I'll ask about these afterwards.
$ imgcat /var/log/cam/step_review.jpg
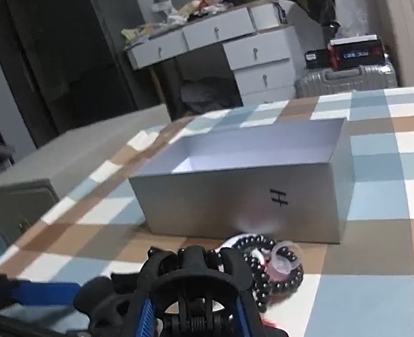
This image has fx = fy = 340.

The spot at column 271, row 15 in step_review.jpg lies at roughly 1.62 m from the camera.
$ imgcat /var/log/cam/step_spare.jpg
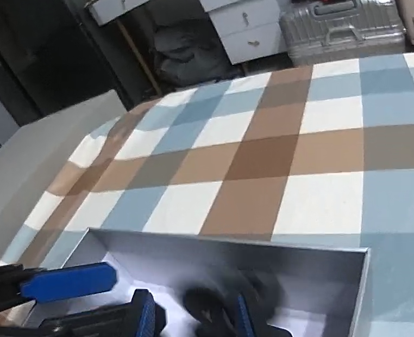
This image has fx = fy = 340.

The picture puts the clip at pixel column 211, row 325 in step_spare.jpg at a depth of 0.18 m.
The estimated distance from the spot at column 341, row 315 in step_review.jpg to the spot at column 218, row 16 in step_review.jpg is 1.73 m.
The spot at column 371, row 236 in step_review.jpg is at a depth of 0.22 m.
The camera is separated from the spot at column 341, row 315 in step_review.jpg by 0.17 m.
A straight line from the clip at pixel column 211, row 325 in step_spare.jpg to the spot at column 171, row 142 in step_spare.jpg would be 0.27 m long.
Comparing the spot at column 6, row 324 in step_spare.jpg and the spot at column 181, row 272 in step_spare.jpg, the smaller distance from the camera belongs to the spot at column 181, row 272 in step_spare.jpg.
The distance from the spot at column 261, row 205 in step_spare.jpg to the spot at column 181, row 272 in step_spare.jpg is 0.09 m.
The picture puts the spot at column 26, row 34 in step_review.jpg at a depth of 2.24 m.
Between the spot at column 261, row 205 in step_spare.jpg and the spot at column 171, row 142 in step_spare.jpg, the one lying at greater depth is the spot at column 171, row 142 in step_spare.jpg.
